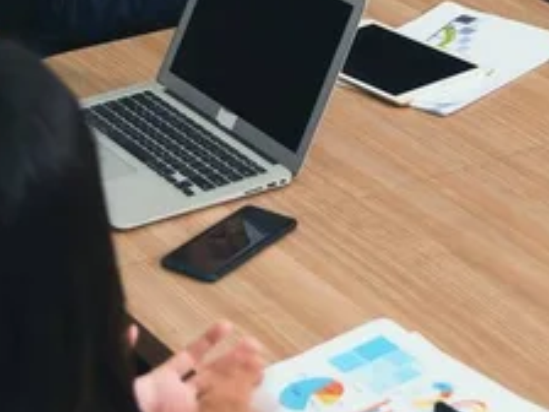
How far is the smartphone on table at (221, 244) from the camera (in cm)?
196.3
